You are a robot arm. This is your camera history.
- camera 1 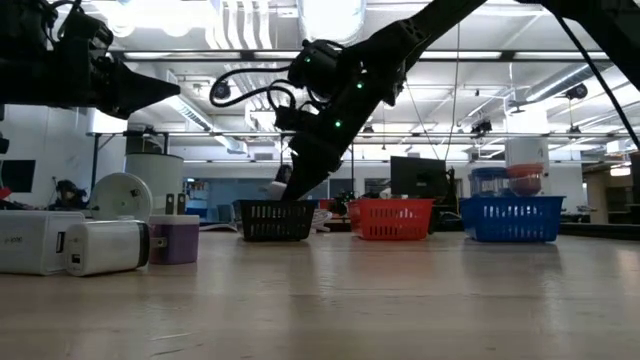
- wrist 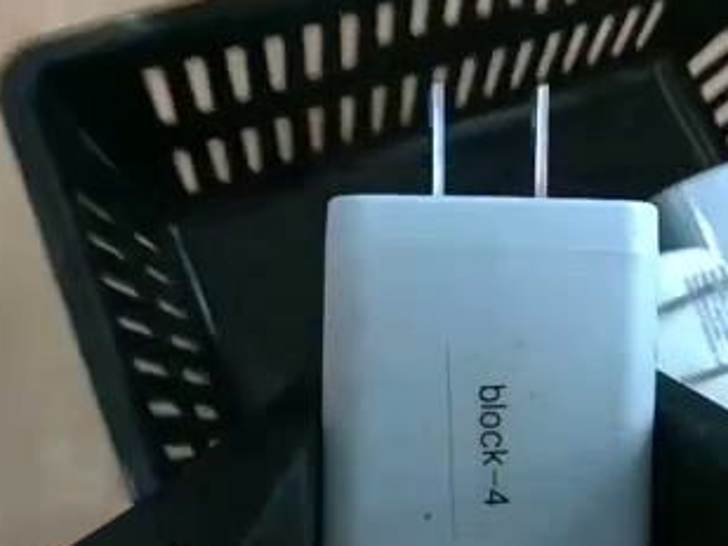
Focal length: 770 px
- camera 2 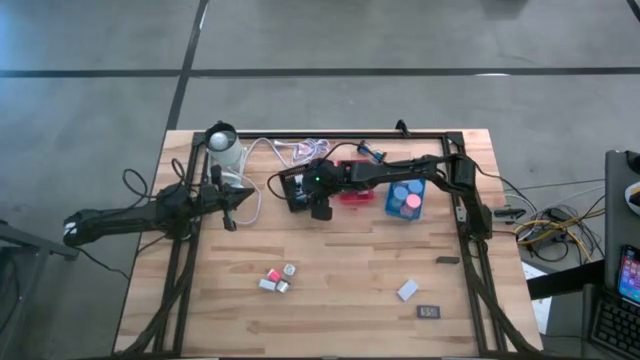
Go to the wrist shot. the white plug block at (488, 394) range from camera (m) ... 0.09
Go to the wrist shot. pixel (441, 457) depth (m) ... 0.09
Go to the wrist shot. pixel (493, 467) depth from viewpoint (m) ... 0.09
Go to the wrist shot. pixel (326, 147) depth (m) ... 0.16
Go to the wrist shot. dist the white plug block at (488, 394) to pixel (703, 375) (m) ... 0.06
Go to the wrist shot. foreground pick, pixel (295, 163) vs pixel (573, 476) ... pixel (573, 476)
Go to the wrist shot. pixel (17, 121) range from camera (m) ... 0.11
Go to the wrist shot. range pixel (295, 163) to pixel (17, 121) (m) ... 0.06
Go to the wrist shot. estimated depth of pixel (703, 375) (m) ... 0.13
